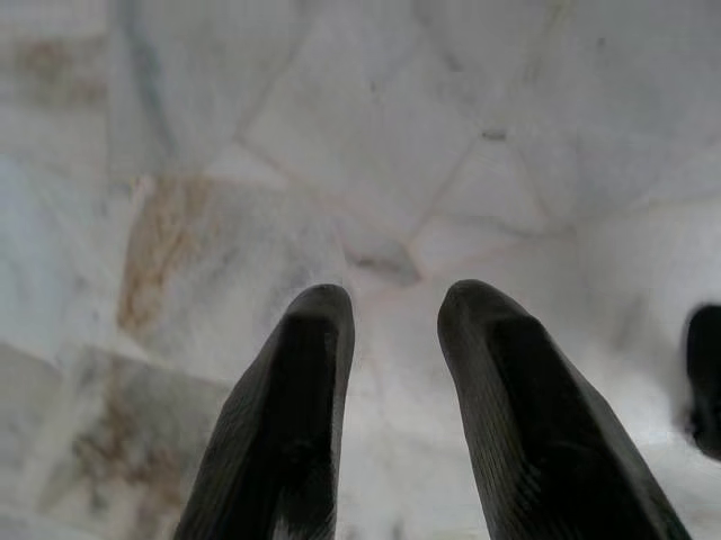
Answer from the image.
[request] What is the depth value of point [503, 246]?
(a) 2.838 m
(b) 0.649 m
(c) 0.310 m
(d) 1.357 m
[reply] (b) 0.649 m
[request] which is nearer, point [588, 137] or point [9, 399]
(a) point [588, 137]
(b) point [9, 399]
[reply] (a) point [588, 137]
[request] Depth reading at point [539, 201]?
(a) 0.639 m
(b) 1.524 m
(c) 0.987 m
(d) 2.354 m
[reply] (a) 0.639 m
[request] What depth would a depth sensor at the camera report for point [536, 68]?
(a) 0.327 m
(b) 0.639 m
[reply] (b) 0.639 m
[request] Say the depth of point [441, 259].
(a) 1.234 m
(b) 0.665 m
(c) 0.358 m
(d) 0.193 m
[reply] (b) 0.665 m
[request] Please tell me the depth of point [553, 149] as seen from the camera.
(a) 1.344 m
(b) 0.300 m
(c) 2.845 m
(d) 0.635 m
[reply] (d) 0.635 m
